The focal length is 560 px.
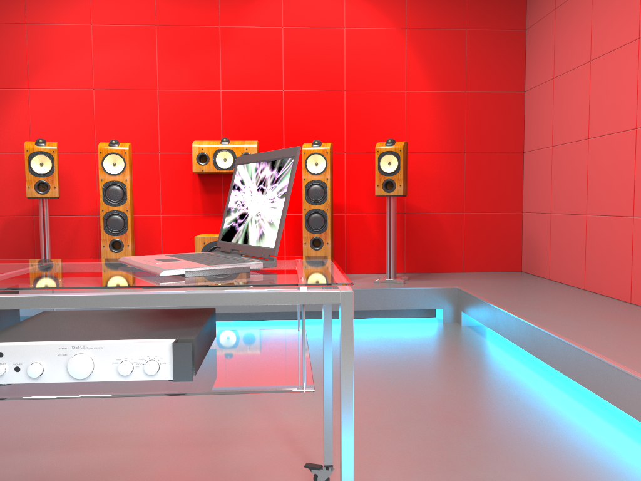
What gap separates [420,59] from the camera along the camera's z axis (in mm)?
4533

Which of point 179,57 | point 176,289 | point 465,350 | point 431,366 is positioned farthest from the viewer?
point 179,57

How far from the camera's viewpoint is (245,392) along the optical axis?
1074 mm

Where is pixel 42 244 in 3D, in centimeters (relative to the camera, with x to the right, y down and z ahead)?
(-198, 3, 395)

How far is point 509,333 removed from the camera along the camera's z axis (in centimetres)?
296

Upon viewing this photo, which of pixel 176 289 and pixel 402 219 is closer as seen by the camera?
pixel 176 289

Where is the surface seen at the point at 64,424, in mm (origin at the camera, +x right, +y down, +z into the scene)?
(-986, 706, 2135)

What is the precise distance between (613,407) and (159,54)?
391 cm

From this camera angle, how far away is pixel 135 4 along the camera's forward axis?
4369 mm

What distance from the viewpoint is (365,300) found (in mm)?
3836

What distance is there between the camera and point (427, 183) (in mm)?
4606

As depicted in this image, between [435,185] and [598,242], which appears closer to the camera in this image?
[598,242]

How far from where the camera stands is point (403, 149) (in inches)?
158

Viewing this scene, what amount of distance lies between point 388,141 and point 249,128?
118 cm

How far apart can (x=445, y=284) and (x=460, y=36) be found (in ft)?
6.80

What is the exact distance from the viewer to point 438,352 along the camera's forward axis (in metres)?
3.12

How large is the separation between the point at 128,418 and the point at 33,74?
331 cm

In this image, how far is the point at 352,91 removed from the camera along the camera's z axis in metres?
4.52

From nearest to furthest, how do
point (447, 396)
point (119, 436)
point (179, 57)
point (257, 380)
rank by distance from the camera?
point (257, 380) < point (119, 436) < point (447, 396) < point (179, 57)

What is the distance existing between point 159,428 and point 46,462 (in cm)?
40

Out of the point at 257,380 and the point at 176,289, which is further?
the point at 176,289

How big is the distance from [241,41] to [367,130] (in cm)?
124

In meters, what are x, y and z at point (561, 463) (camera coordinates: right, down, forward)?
(0.78, 0.72, 1.79)
